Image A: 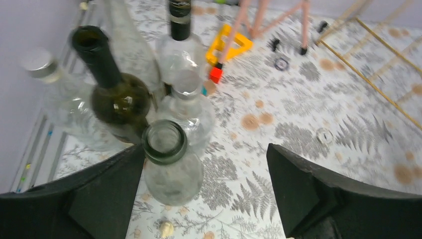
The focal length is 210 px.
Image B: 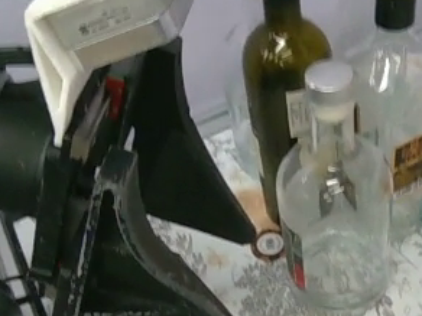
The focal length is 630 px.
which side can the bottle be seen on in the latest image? right
